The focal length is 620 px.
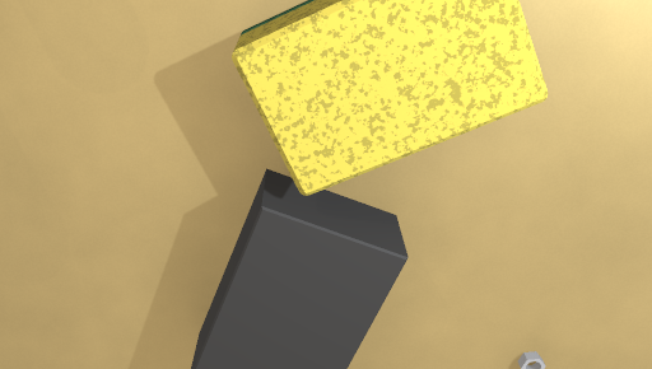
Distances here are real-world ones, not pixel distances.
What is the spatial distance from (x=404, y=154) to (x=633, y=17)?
99 mm

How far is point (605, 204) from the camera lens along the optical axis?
0.262 m

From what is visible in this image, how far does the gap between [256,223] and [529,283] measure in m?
0.129

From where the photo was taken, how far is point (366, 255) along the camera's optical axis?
23.0cm

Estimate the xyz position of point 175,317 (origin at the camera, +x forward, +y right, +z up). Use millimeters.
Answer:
(282, -70, -61)

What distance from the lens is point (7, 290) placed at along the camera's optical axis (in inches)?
10.74

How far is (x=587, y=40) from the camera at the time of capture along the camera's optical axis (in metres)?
0.232

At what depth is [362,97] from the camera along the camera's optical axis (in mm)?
204

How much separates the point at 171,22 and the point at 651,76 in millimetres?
180

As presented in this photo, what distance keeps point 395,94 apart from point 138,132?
0.346ft

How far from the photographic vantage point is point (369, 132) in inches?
8.24

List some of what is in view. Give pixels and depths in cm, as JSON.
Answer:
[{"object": "nut", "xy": [531, 368], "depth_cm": 29.7}, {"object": "box", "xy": [297, 298], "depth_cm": 23.7}, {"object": "sponge", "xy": [392, 61], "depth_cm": 19.9}]

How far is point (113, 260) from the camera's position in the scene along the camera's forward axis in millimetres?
267

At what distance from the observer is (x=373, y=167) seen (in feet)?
0.707

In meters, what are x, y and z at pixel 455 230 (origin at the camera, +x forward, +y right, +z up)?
(0.266, 0.054, -0.019)
